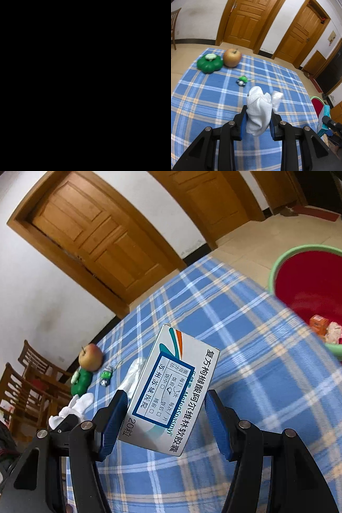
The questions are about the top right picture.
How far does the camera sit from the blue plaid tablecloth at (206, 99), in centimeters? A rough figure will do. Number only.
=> 17
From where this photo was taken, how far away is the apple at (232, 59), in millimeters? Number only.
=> 250
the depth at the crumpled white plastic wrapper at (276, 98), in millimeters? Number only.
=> 222
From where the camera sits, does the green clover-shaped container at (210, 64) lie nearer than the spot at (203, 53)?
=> Yep.
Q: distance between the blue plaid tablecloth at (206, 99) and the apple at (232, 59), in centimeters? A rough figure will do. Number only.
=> 15
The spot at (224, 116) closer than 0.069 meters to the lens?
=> Nope.
